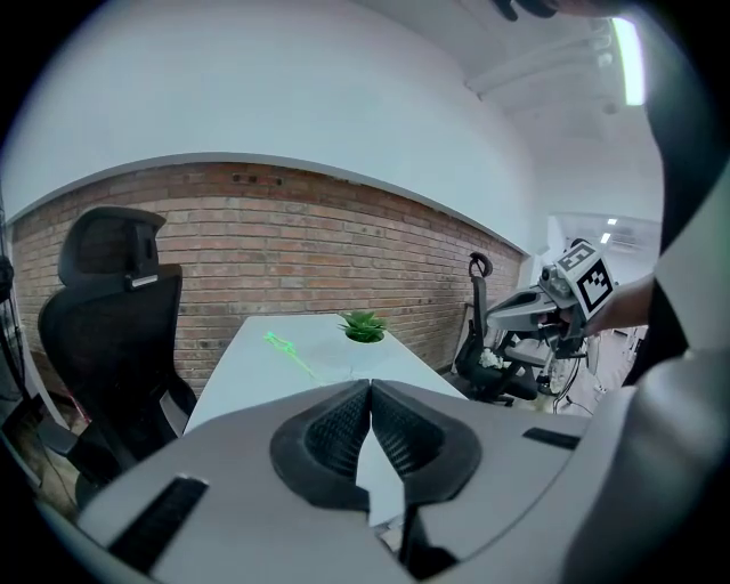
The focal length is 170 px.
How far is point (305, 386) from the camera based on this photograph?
38.1cm

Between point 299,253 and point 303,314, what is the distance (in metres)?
0.307

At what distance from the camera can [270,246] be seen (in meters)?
0.720

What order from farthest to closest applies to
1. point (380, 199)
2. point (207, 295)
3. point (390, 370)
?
1. point (380, 199)
2. point (207, 295)
3. point (390, 370)

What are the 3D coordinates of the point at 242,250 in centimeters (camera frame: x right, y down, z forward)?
(-56.7, -19.6, 66.5)

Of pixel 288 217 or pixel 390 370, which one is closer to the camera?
pixel 390 370

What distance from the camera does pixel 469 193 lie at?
102.2 cm

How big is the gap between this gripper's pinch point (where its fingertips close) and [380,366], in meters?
0.423

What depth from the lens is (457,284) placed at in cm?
137.6

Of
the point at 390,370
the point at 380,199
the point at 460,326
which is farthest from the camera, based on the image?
the point at 460,326

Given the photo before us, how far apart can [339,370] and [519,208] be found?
235.6 centimetres

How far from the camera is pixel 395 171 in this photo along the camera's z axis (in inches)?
29.75

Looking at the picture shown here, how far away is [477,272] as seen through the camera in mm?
1380

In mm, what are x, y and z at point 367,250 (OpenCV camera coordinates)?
(-1, -242, 942)

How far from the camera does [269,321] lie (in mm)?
718

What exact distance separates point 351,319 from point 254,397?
298 millimetres

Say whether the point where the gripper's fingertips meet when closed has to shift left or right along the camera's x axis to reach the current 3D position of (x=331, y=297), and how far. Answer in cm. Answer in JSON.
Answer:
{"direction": "left", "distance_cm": 20.4}

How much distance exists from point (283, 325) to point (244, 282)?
28.1cm

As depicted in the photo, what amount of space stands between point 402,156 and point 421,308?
977mm

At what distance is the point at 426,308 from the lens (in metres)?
1.253

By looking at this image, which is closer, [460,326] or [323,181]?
[323,181]

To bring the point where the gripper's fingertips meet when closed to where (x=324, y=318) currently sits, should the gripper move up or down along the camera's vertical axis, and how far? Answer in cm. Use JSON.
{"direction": "down", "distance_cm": 6.9}

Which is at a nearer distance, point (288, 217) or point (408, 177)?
point (288, 217)

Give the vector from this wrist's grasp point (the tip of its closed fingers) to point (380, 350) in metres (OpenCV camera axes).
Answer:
(0.035, 0.148, 0.478)

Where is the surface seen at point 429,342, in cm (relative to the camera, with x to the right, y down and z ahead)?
(51.5, 41.2, 137.3)

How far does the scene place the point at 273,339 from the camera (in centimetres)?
57.0

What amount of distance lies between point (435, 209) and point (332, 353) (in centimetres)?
112.3
